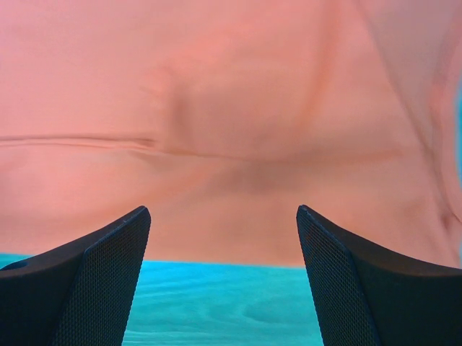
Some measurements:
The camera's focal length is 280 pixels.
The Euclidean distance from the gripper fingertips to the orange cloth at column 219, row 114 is 0.09 meters.
